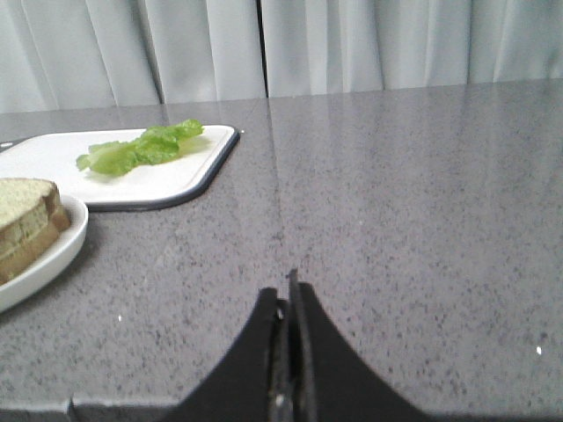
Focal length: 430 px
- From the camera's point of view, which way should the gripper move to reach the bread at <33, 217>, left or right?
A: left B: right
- A
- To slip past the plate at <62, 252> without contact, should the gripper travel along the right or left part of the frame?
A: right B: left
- A
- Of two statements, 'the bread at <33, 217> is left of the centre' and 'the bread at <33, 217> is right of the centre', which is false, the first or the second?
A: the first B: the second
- B
